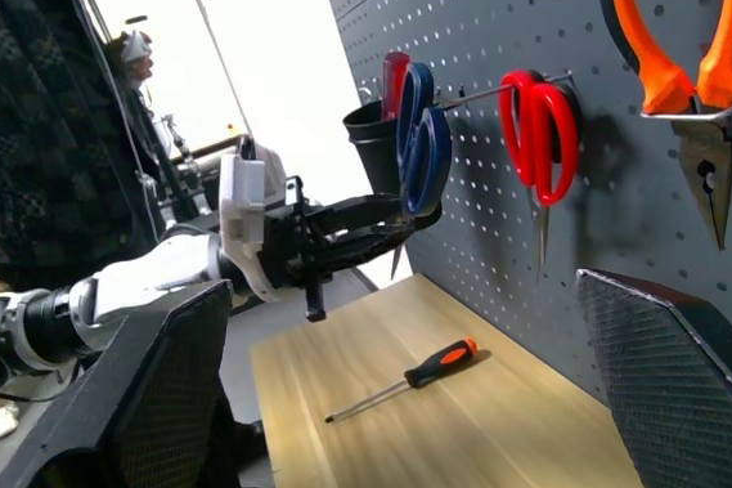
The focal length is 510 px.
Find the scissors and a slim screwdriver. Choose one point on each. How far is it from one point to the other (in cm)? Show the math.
Scissors: pixel (539, 110), depth ≈ 30.4 cm
Slim screwdriver: pixel (445, 361), depth ≈ 54.2 cm
Offset across the image ≈ 19.9 cm
Depth offset = 54.2 − 30.4 = 23.8 cm
Total distance = √(offset across the image² + depth offset²) = √(19.9² + 23.8²) = 31.0 cm
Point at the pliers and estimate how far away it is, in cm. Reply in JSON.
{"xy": [728, 80], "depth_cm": 19.1}
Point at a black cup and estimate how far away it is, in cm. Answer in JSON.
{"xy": [371, 135], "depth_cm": 43.5}
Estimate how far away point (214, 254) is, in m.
0.354
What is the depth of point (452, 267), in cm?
65.9
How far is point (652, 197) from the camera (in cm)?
28.7
